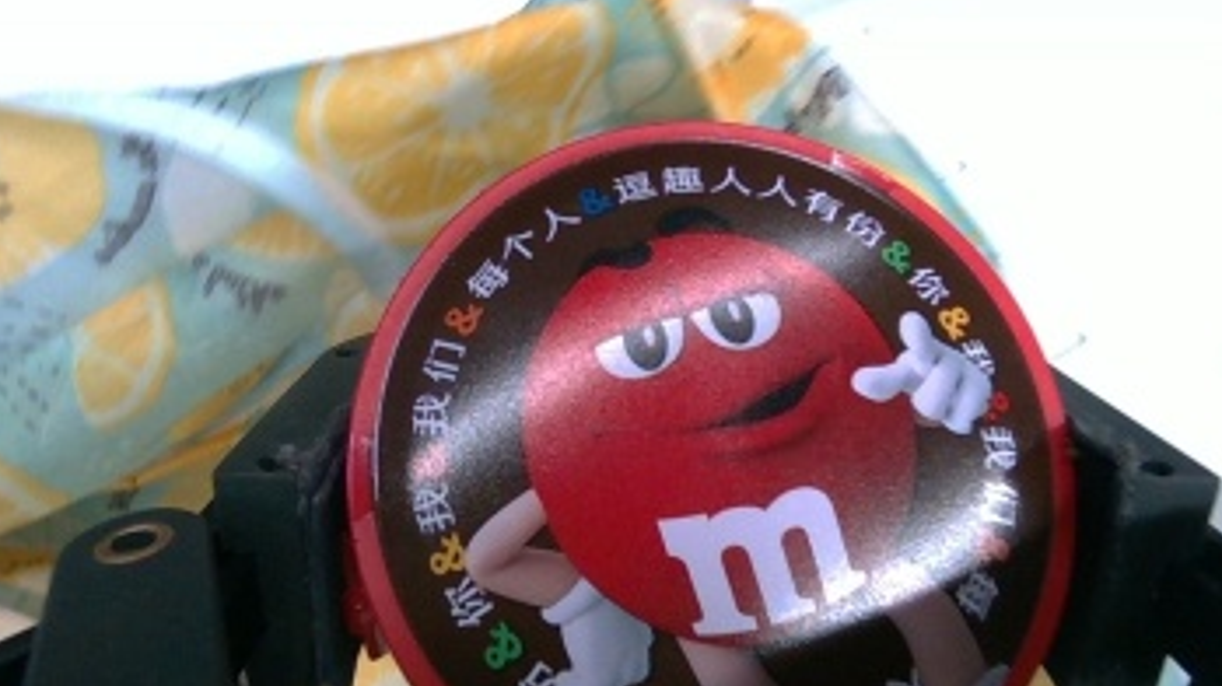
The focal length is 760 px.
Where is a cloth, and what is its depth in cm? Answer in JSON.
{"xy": [131, 246], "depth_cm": 14.5}
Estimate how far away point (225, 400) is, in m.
0.153
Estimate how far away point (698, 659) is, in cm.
6.7
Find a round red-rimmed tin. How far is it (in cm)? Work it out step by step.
Location: (635, 393)
Opposite edges: (351, 434), (1062, 434)
Size in the image = 1062 − 351 = 711 px
Physical size ≈ 6.7 cm
Depth = focal length × physical size ÷ size in the image = 760 × 6.7 ÷ 711 = 7.2 cm
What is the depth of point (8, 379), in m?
0.129
